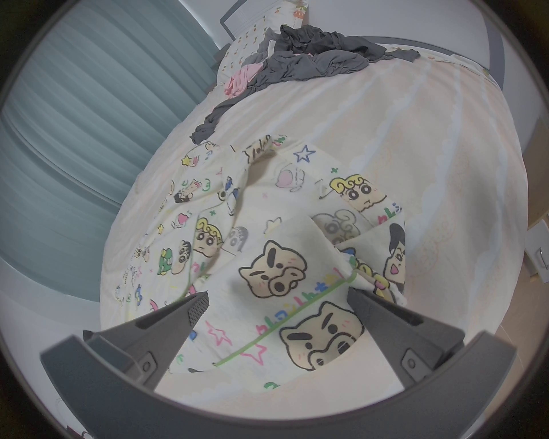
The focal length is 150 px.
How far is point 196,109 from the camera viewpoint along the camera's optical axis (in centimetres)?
74.6

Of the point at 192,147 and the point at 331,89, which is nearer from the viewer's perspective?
the point at 331,89

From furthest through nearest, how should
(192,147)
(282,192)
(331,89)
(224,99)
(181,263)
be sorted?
(224,99)
(192,147)
(331,89)
(181,263)
(282,192)

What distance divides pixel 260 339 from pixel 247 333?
0.011 metres

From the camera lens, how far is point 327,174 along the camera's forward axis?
13.7 centimetres

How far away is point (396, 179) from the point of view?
10.5 centimetres

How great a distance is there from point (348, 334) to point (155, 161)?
997mm

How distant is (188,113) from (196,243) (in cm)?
148.5

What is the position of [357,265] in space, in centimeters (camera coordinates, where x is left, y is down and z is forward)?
(-5.0, 2.7, 8.0)

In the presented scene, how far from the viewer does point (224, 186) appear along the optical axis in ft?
0.611

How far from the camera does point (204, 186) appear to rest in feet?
0.677

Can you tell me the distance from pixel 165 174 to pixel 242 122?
0.309m

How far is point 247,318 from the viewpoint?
9.5 centimetres

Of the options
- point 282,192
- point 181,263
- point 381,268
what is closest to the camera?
point 381,268

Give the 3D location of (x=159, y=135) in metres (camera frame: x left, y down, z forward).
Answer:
(0.995, -0.730, 0.966)

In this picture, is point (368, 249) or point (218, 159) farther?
point (218, 159)

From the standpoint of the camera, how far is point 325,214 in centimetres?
11.5

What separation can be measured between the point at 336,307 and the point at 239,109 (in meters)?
0.446

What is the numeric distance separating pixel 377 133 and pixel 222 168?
0.202m

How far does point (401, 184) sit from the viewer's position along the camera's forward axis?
102 mm

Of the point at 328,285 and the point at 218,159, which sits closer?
the point at 328,285

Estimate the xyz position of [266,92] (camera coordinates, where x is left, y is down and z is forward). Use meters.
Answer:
(0.020, -0.338, 0.318)

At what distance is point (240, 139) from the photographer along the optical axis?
0.250 m
